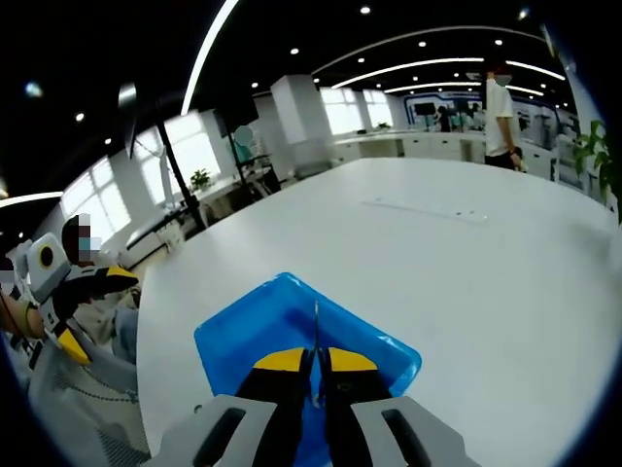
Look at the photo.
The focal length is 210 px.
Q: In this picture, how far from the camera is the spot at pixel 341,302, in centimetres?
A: Roughly 23.4 centimetres from the viewpoint.
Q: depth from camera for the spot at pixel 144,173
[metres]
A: Approximately 2.763 metres.
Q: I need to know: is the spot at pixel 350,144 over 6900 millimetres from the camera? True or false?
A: false
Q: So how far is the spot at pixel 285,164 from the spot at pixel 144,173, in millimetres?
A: My estimate is 3145 millimetres.
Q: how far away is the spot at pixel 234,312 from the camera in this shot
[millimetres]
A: Somewhere near 194 millimetres.
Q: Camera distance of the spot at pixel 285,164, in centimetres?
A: It's 442.5 centimetres away.
